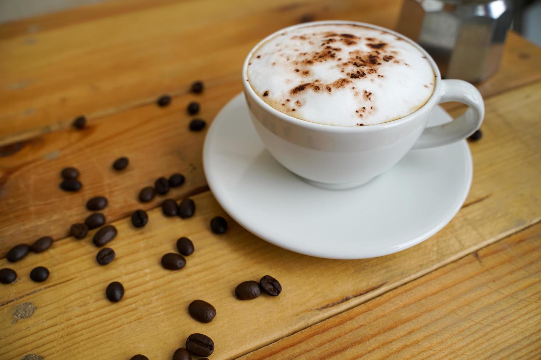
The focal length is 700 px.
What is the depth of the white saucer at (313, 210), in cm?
33.5
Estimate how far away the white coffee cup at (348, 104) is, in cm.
31.7
